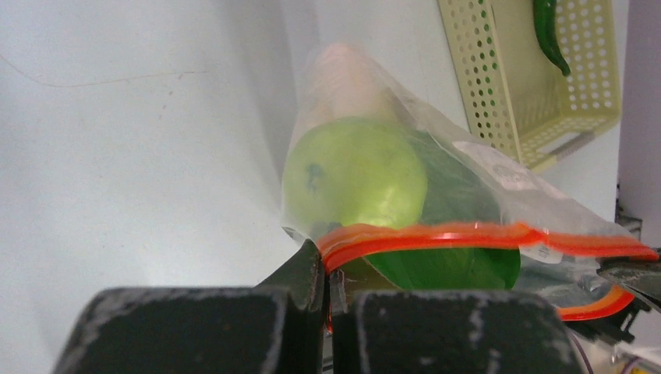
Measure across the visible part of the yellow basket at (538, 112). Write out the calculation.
Physical size ≈ 22.6 cm
Edge pixels: (460, 88), (618, 72)
Size in the image = sqrt((618 - 460)^2 + (88 - 72)^2) = 159 px
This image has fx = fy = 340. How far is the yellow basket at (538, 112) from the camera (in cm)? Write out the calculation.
Depth = focal length * physical size / size in the image = 340 * 22.6 / 159 = 48.3 cm
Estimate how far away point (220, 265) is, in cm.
37.9
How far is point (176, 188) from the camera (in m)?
0.351
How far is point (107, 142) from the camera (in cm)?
32.2
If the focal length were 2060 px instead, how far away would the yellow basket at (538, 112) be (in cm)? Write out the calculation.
Depth = focal length * physical size / size in the image = 2060 * 22.6 / 159 = 292.8 cm
